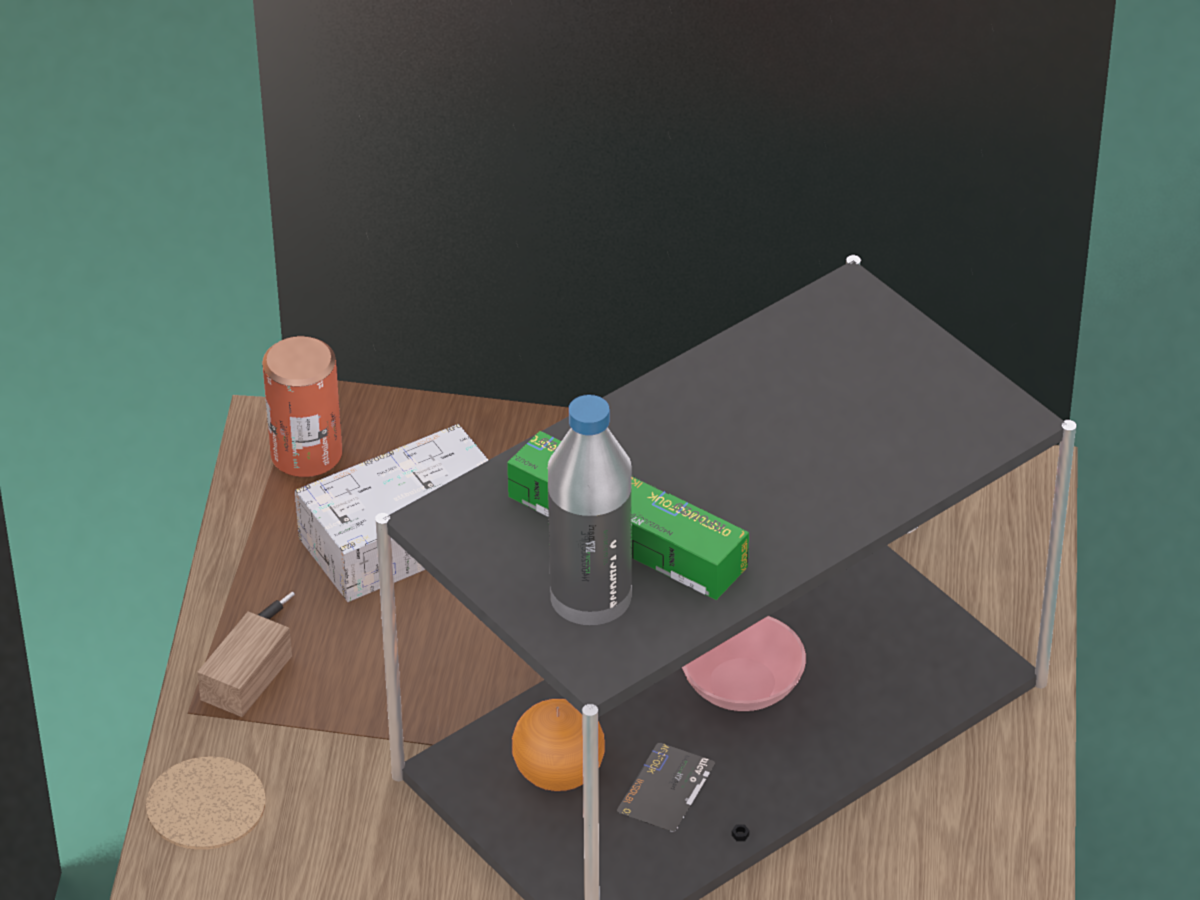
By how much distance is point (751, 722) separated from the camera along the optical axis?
324.5 cm

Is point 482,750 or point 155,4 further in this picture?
point 155,4

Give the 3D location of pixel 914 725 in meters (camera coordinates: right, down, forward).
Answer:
(0.269, 0.236, 3.242)

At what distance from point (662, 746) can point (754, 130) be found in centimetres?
71.5

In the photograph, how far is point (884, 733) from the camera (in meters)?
3.235

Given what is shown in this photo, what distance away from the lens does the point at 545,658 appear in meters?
2.897

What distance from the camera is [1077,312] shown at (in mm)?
3778

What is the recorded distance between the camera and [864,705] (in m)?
3.259

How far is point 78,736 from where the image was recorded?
4.245m

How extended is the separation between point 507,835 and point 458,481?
1.050 feet

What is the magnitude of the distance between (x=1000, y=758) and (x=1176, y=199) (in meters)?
1.826

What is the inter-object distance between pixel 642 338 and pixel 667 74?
34.2 centimetres

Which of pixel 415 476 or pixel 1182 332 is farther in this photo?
pixel 1182 332

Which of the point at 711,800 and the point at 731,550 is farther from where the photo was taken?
the point at 711,800

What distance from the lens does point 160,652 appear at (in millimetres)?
4338

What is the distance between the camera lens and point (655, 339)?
385.7 cm

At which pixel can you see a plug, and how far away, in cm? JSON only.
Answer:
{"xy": [275, 607], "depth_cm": 335.1}

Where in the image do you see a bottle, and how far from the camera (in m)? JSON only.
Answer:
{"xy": [590, 518], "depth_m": 2.842}

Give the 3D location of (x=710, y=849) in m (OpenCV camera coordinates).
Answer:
(0.092, 0.331, 3.143)
